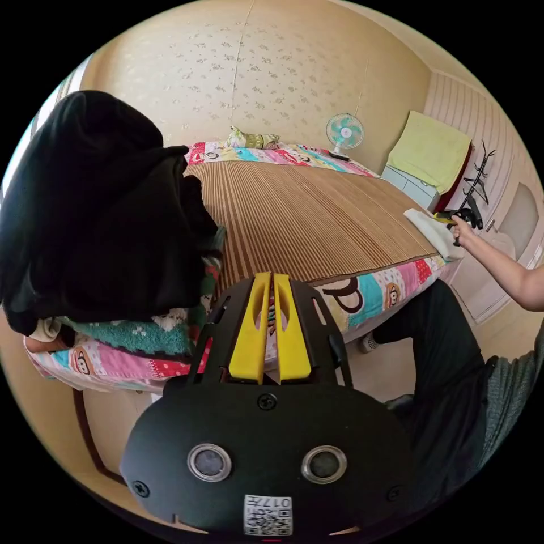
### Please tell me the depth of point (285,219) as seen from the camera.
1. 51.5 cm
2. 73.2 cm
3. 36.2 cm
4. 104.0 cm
1

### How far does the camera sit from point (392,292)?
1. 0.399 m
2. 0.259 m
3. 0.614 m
1

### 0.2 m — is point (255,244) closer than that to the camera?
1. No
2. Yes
1

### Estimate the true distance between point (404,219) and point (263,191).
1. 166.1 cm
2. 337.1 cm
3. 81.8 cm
3

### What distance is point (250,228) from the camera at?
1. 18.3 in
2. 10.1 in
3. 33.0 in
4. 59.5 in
1

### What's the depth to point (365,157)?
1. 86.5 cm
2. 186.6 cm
2

